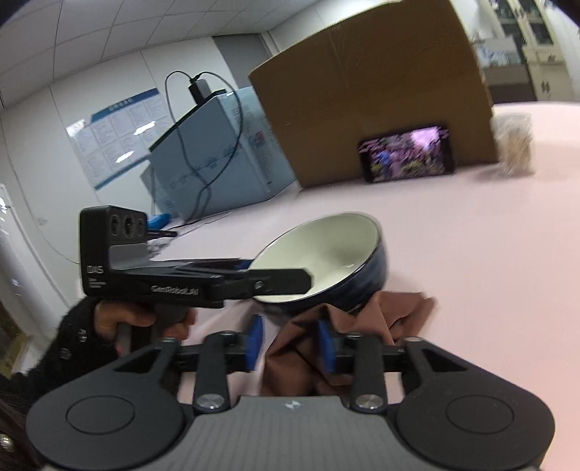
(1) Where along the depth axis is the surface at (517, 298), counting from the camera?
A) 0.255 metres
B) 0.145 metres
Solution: B
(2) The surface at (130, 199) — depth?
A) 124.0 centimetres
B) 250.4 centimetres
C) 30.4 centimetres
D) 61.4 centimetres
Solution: B
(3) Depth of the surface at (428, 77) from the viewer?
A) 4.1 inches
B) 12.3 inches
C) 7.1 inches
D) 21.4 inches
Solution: B
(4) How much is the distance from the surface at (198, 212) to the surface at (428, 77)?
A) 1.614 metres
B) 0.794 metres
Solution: B
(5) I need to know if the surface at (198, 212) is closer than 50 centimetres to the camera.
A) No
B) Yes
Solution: A
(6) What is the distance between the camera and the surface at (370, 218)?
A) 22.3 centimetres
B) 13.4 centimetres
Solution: A
